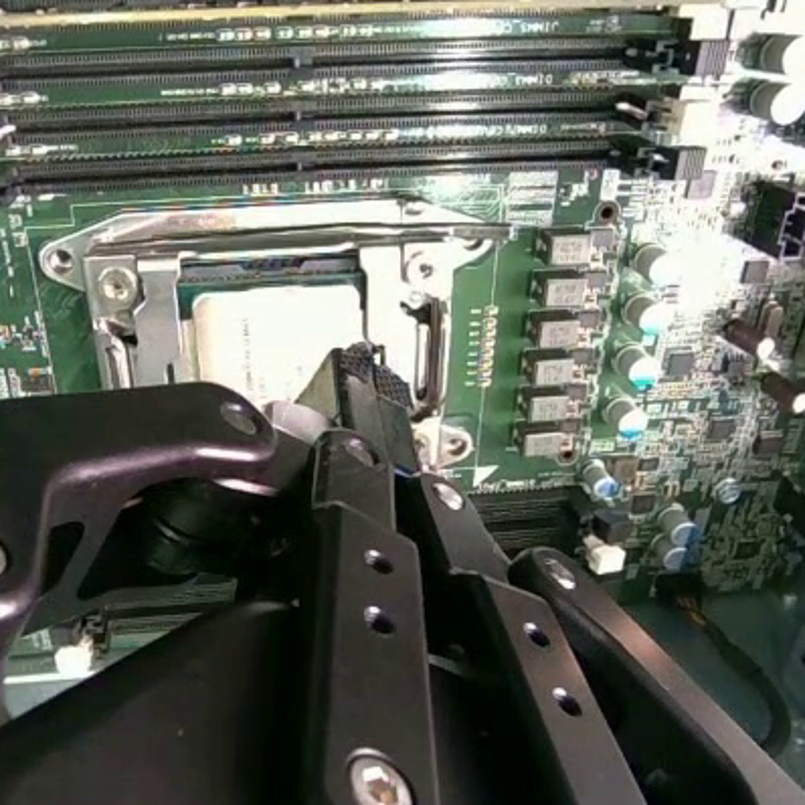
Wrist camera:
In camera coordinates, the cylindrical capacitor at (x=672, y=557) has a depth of 23.0 centimeters.
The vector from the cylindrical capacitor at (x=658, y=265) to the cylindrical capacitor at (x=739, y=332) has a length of 3.4 centimeters.
